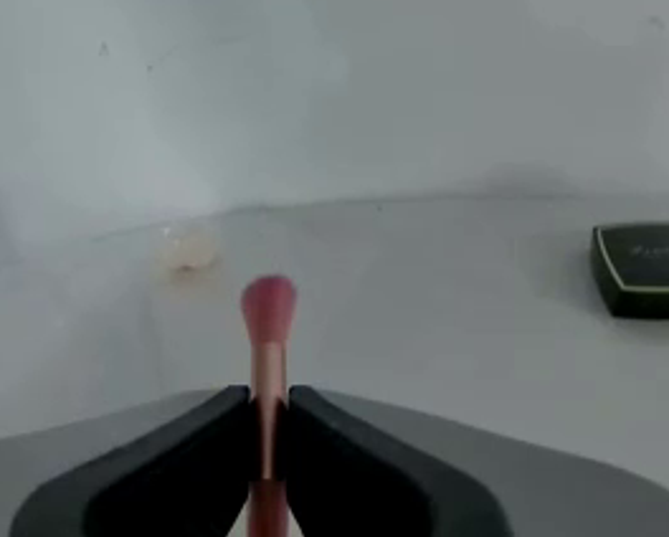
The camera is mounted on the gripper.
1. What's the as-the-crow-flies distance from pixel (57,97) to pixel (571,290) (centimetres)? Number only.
55.3
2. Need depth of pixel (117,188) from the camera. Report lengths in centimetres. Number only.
43.3
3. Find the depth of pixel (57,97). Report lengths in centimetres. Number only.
37.3
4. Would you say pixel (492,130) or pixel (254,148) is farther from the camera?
pixel (254,148)
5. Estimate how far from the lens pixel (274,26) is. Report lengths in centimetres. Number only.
27.8
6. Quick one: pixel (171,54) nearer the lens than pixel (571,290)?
nope
